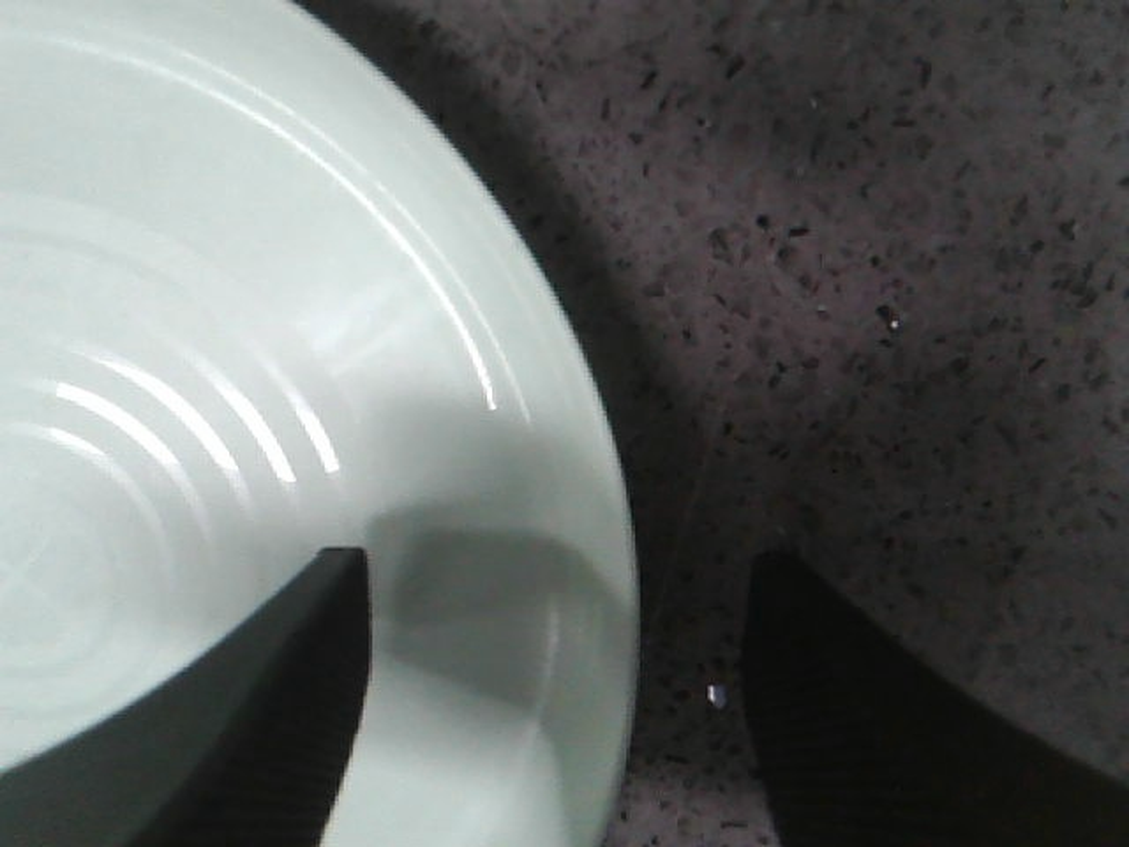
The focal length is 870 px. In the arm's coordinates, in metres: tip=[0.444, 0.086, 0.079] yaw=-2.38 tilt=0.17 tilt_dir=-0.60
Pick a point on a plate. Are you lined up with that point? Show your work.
Plate: at (288, 343)
Going straight down, the gripper lands at: (563, 577)
Gap right in the picture ≈ -0.041 m
Gap up in the picture ≈ 0.034 m
Picture right, in the arm's axes = (cos(yaw), sin(yaw)) = (cos(-2.38), sin(-2.38)) = (-0.724, -0.690)
Picture up, in the arm's axes = (-sin(yaw), cos(yaw)) = (0.690, -0.724)
Move = gap right · picture right + gap up · picture up = -0.041 · (-0.724, -0.690) + 0.034 · (0.690, -0.724) = (0.053, 0.004) m
New position = tip + move = (0.444, 0.086) + (0.053, 0.004) = (0.497, 0.090) m
Distance to move = √(0.053² + 0.004²) = 0.053 m
Lined up (within 0.02 m)? 0.053 ≥ 0.02, so no
